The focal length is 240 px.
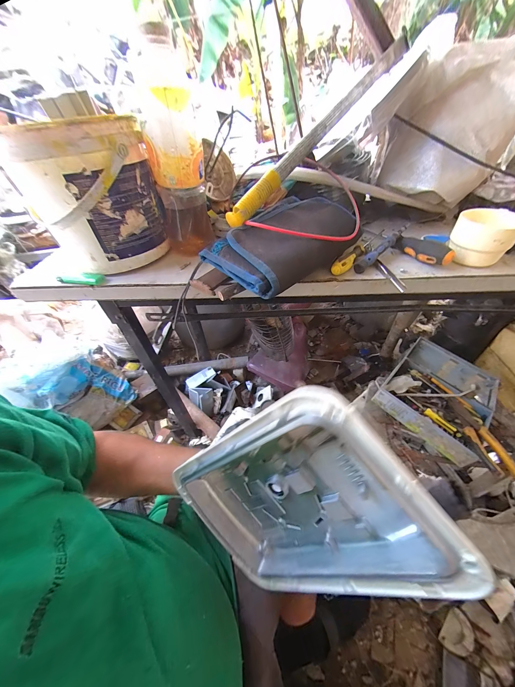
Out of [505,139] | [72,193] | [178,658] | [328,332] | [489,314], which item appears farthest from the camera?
[328,332]

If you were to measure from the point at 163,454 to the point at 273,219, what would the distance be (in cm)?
40.4

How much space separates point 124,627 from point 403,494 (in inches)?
10.07

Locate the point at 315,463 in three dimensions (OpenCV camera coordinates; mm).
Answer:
(54, 112, 221)

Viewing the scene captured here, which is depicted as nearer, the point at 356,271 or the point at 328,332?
the point at 356,271

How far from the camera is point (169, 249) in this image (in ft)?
1.477

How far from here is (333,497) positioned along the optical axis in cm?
21.9

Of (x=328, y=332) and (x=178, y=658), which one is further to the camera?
(x=328, y=332)

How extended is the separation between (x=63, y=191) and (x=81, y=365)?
619 millimetres

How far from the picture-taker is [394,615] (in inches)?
23.39

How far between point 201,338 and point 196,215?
0.624 metres

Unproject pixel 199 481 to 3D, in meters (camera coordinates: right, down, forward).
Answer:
(-0.075, 0.180, 0.308)

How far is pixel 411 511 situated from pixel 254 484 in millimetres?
161

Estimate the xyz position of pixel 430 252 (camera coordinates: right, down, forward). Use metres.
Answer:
(0.267, -0.140, 0.366)

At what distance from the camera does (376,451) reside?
160 mm

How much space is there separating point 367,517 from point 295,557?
11.1cm

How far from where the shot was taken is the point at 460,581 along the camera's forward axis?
165mm

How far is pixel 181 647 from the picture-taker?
0.216 m

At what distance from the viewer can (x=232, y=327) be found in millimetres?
1221

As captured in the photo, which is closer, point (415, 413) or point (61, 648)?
point (61, 648)

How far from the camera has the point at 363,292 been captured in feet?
1.246

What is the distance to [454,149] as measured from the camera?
1.242 ft

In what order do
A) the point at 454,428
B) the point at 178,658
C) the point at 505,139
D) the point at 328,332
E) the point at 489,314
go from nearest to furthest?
the point at 178,658 → the point at 505,139 → the point at 454,428 → the point at 489,314 → the point at 328,332
